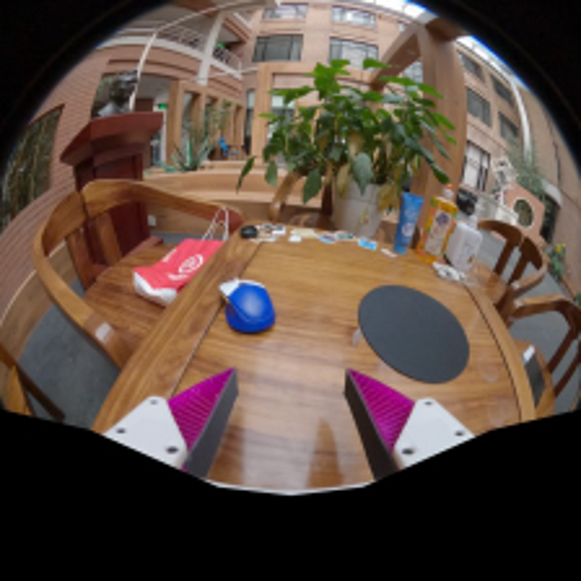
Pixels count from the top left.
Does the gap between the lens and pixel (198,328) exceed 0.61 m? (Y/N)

N

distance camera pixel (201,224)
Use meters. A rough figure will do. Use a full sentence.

The estimated depth of pixel (201,224) from the camera is 1.74 m.

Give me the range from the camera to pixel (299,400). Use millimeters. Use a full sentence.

In this image, the depth of pixel (299,400) is roughly 219 mm.

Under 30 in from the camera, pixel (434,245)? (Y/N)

Y

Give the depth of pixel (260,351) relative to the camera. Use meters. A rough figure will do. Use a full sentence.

Along the camera's viewing axis, pixel (260,351) is 0.27 m out.

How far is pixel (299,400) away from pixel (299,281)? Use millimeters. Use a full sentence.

Going straight from pixel (299,400) to pixel (299,281) covers 221 mm.

